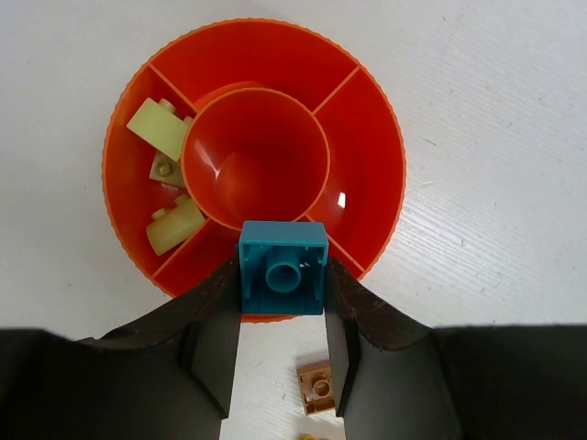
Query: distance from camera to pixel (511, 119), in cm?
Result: 28.3cm
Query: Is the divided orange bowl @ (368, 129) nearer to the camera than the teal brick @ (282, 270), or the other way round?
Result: the teal brick
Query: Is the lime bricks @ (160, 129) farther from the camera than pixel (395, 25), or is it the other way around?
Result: pixel (395, 25)
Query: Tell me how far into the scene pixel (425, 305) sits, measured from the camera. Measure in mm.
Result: 276mm
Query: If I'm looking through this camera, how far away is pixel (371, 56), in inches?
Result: 10.8in
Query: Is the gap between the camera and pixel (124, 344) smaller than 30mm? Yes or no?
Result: no
